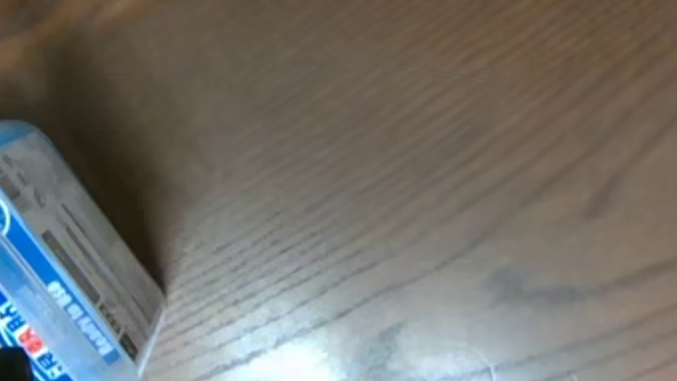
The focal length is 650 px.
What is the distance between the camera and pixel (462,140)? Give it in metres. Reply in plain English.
Along the camera's viewing axis, pixel (462,140) is 0.283 metres out.
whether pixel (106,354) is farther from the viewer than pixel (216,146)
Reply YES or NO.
NO
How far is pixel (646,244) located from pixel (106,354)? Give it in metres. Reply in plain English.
A straight line from pixel (646,244) to pixel (106,354) would be 0.236 metres long.
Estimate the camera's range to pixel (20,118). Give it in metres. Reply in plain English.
From where the picture was taken, pixel (20,118) is about 0.275 metres away.
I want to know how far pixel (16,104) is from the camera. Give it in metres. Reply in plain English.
Along the camera's viewing axis, pixel (16,104) is 0.274 metres out.
